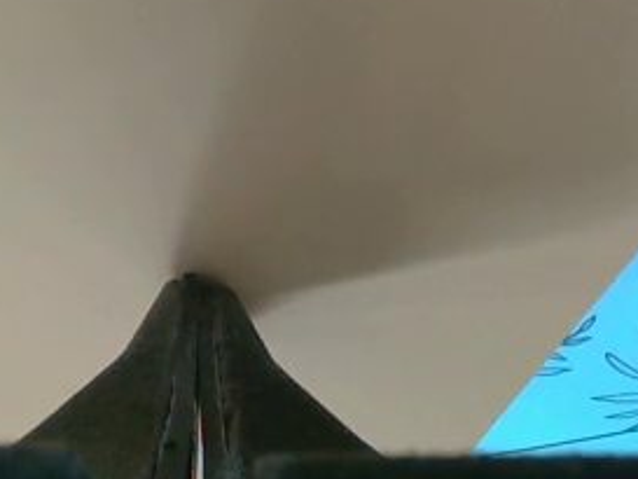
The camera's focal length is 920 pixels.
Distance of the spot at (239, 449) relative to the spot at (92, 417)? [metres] 0.017 m.
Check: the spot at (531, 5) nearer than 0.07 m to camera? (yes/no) No.
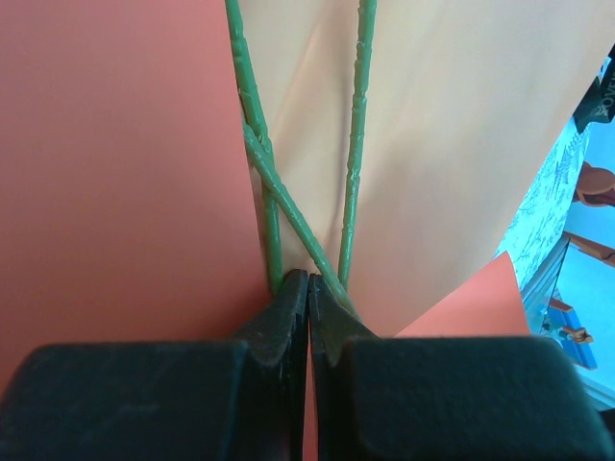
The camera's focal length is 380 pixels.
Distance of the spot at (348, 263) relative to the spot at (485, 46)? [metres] 0.141 m.
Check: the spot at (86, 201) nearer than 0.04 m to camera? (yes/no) No.
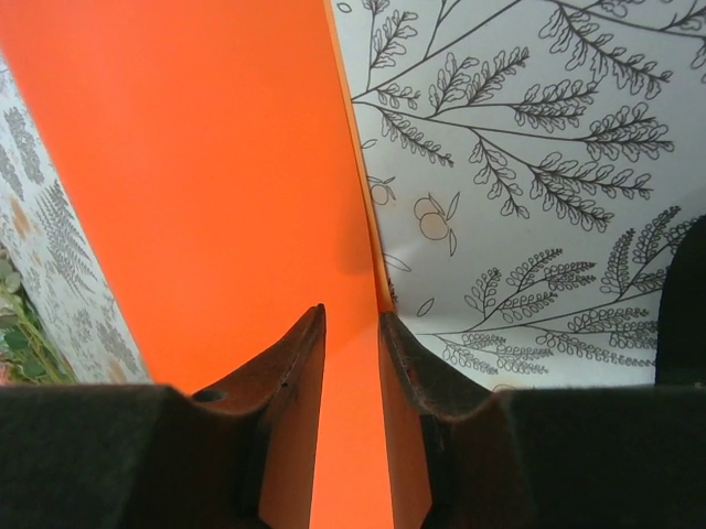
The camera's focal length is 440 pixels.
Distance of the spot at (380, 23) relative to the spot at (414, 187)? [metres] 0.044 m.
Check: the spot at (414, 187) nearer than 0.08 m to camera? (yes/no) No.
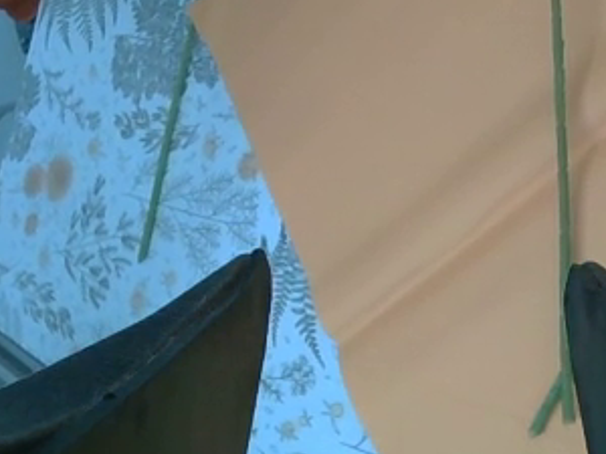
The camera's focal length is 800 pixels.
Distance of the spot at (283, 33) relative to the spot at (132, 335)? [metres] 0.449 m.
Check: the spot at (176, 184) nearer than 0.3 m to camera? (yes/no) No.
